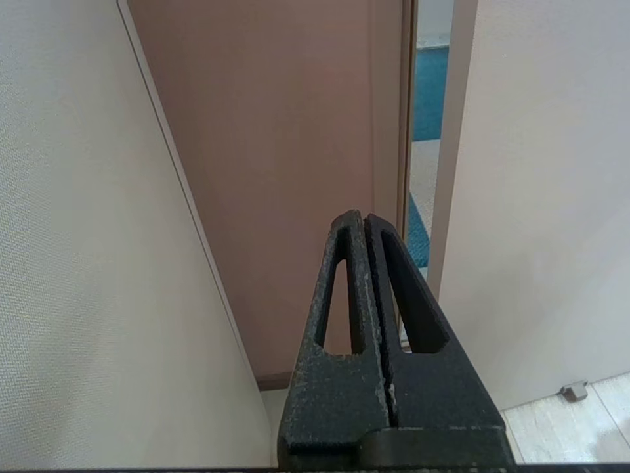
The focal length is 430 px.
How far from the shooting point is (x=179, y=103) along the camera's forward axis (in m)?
0.545

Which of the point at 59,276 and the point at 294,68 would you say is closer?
the point at 59,276

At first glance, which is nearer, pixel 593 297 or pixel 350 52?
pixel 350 52

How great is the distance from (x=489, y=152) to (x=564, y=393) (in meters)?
0.684

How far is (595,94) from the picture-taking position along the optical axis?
0.418 meters

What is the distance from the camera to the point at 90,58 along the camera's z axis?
0.323 m

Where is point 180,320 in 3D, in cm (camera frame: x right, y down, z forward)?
(-14.2, 8.9, 45.6)

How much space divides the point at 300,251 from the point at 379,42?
35.3 centimetres

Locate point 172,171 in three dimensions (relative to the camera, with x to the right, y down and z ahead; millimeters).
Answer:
(-157, -70, 474)

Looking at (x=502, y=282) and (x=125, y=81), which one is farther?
(x=502, y=282)

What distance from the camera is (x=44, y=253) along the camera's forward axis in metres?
0.250

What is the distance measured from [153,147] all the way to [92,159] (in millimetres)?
122

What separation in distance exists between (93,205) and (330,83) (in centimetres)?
34.8

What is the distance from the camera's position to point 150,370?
0.370 metres

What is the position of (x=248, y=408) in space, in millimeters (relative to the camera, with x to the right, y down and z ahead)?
(-114, 293, 728)

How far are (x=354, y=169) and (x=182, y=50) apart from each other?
280 mm

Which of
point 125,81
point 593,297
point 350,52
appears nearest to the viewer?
point 125,81

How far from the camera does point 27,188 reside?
0.242 metres

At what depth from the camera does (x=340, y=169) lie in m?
0.639

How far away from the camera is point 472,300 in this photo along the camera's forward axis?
23.16 inches

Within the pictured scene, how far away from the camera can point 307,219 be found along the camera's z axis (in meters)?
0.693

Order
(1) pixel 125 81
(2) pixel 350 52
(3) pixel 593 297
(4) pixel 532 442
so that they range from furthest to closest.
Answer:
(4) pixel 532 442 → (3) pixel 593 297 → (2) pixel 350 52 → (1) pixel 125 81

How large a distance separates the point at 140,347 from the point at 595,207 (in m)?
0.533
